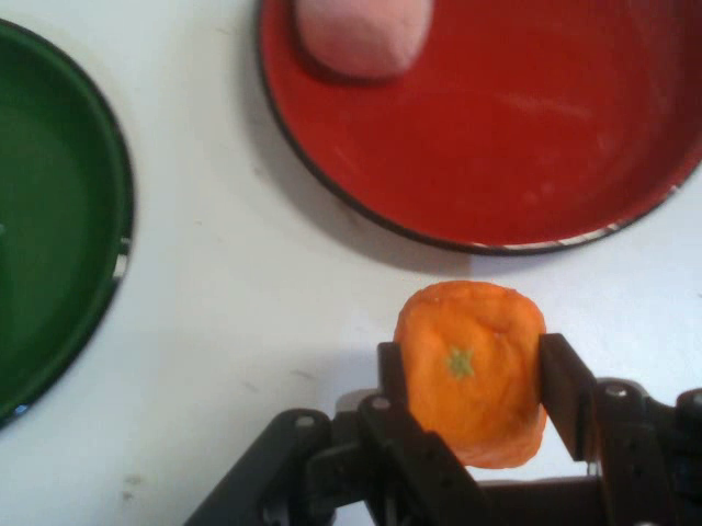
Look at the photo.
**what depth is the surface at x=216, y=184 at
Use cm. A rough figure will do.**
Close to 34 cm.

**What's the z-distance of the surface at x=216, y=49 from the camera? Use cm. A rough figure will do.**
The surface at x=216, y=49 sits about 36 cm away.

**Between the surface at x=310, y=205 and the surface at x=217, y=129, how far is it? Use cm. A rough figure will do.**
They're about 6 cm apart.

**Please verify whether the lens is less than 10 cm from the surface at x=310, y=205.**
No

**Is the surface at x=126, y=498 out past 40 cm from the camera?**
No

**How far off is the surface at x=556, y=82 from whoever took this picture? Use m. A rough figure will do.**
Roughly 0.36 m.

